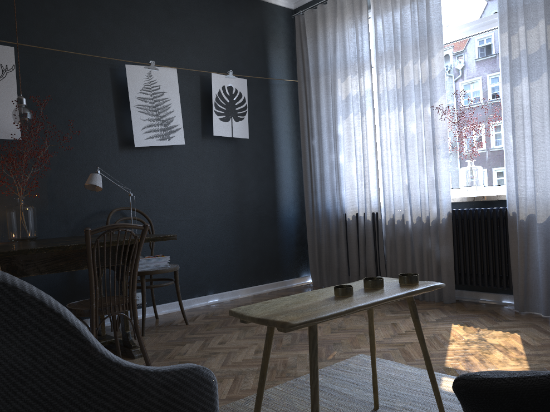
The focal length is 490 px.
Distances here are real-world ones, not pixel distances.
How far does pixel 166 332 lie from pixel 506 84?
298cm

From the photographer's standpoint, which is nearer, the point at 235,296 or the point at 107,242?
the point at 107,242

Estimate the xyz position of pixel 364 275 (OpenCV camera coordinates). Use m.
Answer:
(0.83, 0.64, 4.55)

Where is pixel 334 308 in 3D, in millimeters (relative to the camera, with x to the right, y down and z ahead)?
(175, 301, 1438)

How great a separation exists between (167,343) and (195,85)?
2372 millimetres

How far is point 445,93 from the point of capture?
388cm

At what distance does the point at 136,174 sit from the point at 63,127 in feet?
2.18

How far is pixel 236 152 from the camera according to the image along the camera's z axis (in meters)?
4.76

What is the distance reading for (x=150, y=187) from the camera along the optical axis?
4.16 metres

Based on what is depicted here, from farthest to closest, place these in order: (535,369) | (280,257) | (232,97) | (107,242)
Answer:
(280,257), (232,97), (107,242), (535,369)

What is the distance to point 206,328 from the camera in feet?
11.7

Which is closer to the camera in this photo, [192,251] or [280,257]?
[192,251]

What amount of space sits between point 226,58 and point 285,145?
1064mm

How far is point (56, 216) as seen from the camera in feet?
12.0

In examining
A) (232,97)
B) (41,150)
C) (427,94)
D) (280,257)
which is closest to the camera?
(41,150)

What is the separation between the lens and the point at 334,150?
4.73 metres

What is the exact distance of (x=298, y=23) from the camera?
5.03 metres

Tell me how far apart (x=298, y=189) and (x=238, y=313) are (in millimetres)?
3867

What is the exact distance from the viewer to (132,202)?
13.3 ft

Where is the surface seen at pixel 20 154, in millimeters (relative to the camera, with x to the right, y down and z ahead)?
(-1807, -368, 3521)

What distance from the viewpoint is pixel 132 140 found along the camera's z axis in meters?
4.07

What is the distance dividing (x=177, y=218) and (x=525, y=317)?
111 inches

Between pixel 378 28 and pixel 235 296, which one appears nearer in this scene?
pixel 378 28
